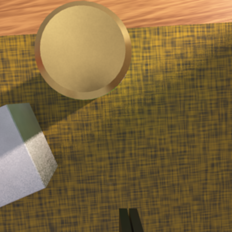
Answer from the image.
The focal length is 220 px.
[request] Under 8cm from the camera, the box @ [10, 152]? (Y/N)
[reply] N
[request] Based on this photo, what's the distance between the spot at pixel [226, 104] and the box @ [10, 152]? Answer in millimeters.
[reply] 238
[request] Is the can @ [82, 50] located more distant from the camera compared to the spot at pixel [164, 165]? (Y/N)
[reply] N
